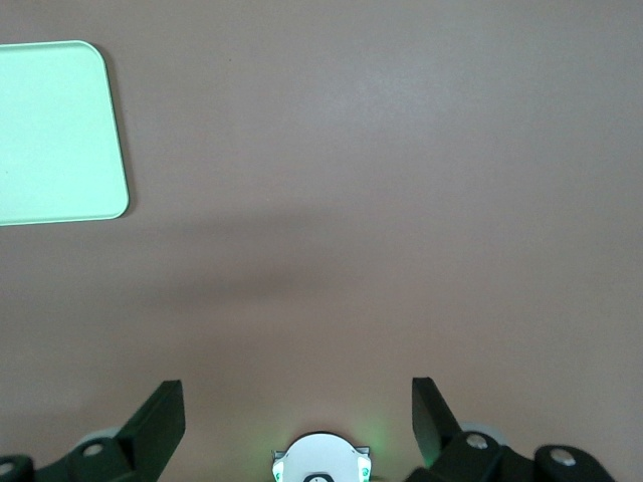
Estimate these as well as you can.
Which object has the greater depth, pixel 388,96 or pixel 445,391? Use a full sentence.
Of pixel 388,96 and pixel 445,391, the camera is farther from pixel 445,391.

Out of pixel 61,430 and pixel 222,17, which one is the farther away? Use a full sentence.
Comparing how far pixel 61,430 and pixel 222,17 are from the camera, the farther is pixel 61,430.

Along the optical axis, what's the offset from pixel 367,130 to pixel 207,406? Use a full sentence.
The depth of pixel 207,406 exceeds that of pixel 367,130 by 12.2 centimeters.

